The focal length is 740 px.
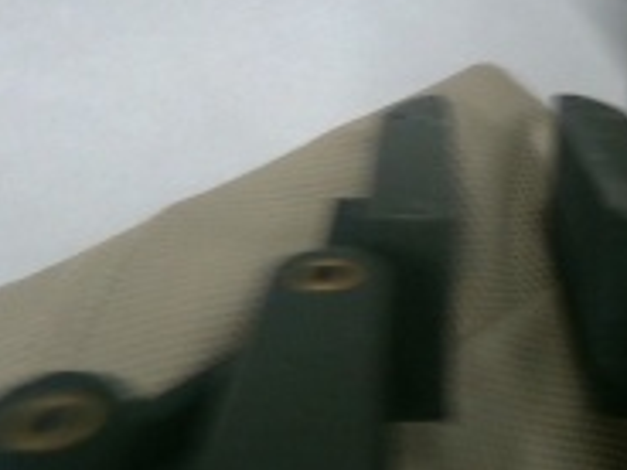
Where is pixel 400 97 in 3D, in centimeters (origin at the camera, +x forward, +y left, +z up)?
(10.6, -1.3, 2.0)

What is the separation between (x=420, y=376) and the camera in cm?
7.6

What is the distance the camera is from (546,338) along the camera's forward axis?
0.085m

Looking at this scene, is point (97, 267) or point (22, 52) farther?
point (22, 52)

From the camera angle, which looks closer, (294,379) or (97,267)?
(294,379)

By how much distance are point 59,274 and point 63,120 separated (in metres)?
0.034

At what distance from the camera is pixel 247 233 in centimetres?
9.9

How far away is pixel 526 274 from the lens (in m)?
0.089

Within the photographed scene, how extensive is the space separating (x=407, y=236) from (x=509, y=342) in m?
0.022

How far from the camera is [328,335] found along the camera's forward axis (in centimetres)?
6.5

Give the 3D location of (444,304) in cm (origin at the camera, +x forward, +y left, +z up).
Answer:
(7.5, -1.3, -0.7)

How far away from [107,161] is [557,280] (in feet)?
0.246

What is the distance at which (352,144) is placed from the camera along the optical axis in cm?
10.1

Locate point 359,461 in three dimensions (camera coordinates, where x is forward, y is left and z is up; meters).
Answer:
(0.053, -0.003, -0.016)

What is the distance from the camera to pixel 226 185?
0.349 ft

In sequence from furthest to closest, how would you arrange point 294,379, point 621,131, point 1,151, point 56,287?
1. point 1,151
2. point 56,287
3. point 621,131
4. point 294,379

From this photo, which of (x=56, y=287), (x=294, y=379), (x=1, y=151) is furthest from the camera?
(x=1, y=151)

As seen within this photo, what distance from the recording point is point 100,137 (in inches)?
5.01

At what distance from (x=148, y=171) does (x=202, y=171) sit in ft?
0.053

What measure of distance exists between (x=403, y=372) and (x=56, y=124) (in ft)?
0.265

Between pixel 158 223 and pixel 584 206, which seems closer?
pixel 584 206

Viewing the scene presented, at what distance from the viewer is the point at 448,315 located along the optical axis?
0.248 feet

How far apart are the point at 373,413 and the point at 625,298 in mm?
31
